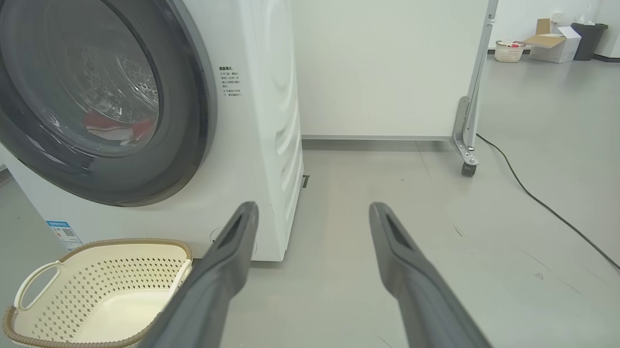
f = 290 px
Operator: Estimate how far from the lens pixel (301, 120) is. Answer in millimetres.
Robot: 1050
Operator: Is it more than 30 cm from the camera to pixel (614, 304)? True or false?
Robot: True
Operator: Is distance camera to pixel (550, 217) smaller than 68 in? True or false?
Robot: True
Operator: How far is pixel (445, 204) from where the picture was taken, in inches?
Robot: 33
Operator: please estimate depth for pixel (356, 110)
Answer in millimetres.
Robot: 1016
